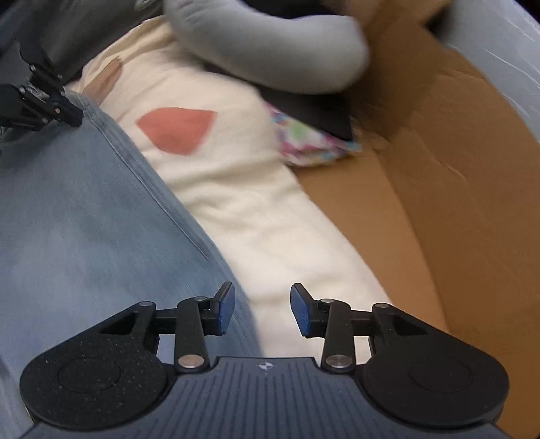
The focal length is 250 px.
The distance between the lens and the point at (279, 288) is 20cm.
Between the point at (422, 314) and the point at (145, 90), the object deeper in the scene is the point at (422, 314).
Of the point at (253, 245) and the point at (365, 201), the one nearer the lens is the point at (253, 245).
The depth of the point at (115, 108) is 20cm.
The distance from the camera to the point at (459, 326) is 22cm.
